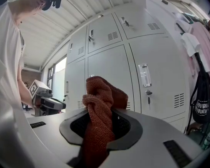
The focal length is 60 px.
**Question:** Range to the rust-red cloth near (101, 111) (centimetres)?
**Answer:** Its depth is about 7.8 cm.

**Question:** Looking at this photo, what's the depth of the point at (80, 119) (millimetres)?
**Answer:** Around 65 mm.

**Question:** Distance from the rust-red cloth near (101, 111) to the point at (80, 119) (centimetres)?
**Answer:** My estimate is 3.0 cm.

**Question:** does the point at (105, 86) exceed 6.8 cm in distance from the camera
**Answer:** Yes

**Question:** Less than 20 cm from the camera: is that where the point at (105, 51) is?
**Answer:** No

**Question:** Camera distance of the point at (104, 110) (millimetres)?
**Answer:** Close to 79 mm.

